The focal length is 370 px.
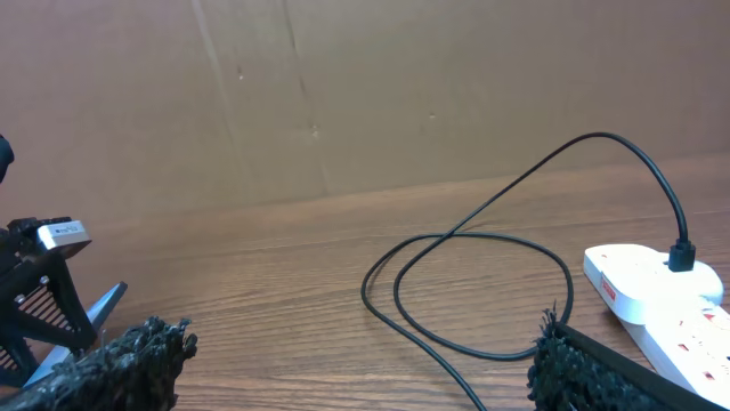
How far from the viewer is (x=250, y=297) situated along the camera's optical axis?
0.429 metres

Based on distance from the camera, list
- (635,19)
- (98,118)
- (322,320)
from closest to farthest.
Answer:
(322,320), (635,19), (98,118)

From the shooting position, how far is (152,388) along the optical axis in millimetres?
83

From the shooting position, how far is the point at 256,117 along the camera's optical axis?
0.605 metres

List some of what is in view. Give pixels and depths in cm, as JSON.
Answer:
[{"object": "brown cardboard wall", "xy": [341, 93], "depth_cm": 57.3}, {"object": "strip", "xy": [660, 298], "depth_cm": 26.0}]

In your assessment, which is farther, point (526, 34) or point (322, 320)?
point (526, 34)

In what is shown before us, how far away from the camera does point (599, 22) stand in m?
0.493

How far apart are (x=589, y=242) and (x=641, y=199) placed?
12.6cm

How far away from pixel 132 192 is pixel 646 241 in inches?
31.34

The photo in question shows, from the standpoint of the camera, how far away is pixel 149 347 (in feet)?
0.264

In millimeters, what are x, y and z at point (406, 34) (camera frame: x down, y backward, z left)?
(-242, -528, -64)

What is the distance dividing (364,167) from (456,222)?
194 millimetres

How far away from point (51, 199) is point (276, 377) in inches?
27.06

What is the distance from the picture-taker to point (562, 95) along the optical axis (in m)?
0.537

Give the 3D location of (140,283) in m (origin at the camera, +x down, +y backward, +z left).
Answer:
(0.108, -0.499, 0.300)

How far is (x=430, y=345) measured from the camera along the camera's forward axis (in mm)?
321

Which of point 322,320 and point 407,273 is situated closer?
point 322,320

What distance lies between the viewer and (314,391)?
0.301 meters
